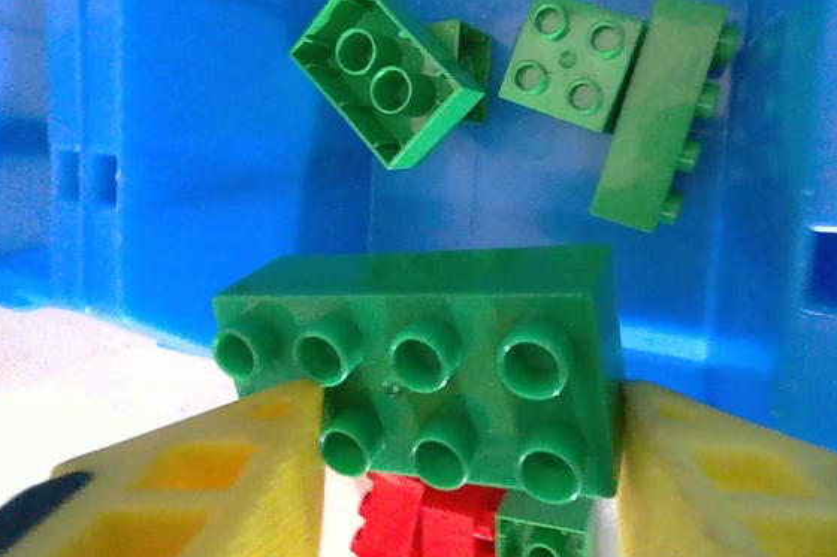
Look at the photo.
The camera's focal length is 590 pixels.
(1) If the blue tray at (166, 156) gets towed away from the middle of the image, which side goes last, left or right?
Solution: right
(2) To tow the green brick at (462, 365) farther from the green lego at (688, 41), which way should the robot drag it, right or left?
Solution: left
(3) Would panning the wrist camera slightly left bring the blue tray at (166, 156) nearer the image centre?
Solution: yes
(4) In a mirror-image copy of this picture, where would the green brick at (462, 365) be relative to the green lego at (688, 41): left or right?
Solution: right
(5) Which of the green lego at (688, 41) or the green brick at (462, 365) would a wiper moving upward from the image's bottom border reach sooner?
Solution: the green brick
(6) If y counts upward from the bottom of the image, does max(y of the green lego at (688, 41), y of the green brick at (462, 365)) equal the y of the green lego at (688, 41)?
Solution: yes
